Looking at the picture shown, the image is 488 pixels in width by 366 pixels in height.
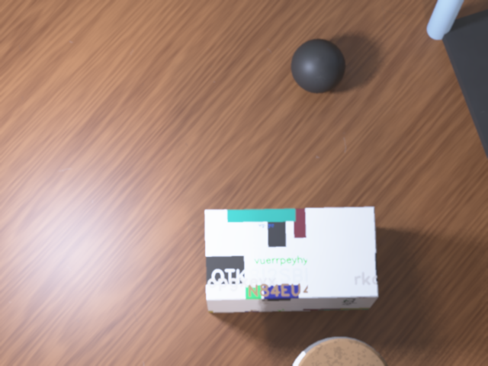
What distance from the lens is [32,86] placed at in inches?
41.36

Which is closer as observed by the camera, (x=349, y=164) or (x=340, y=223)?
(x=340, y=223)

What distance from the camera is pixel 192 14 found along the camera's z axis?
1.06 metres

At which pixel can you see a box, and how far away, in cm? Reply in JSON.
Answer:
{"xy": [290, 259], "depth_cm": 94.7}

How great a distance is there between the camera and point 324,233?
3.122 ft

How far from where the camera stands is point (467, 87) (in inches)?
40.93

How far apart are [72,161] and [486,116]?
32.6 centimetres

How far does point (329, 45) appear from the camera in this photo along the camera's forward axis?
1020 mm

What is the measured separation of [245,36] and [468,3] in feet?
0.60

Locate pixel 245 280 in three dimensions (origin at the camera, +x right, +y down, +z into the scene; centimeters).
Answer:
(0.1, 7.0, 94.4)

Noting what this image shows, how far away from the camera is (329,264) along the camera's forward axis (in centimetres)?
94.7

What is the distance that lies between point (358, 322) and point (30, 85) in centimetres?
31.9

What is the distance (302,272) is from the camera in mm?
945

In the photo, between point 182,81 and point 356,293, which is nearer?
point 356,293

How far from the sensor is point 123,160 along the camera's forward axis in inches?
40.86

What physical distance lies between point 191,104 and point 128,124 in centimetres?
5.2

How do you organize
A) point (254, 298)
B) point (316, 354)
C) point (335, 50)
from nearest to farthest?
point (316, 354), point (254, 298), point (335, 50)

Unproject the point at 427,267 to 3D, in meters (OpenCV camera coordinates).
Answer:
(0.142, 0.065, 1.021)
